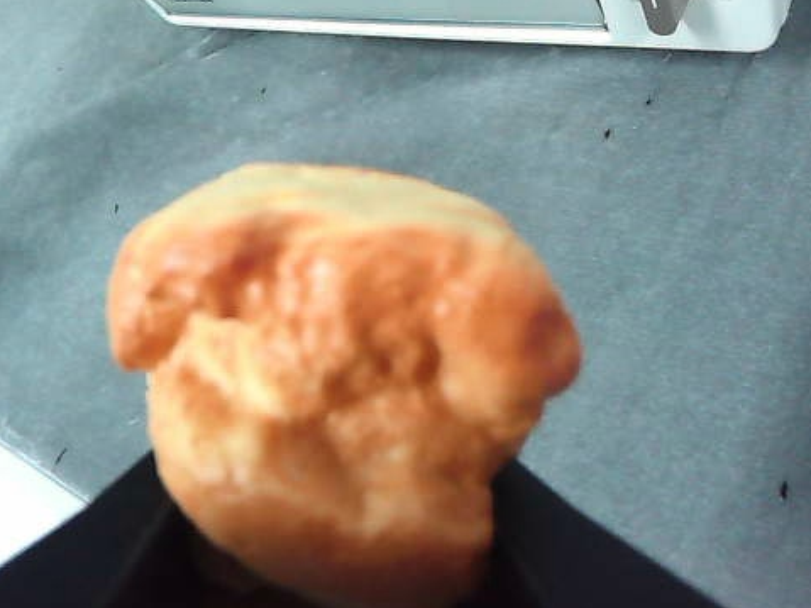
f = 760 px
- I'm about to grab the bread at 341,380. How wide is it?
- Close to 47 mm.
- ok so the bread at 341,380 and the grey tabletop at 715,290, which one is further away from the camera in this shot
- The grey tabletop is further away.
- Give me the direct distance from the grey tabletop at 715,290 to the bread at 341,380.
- Just about 274 mm.
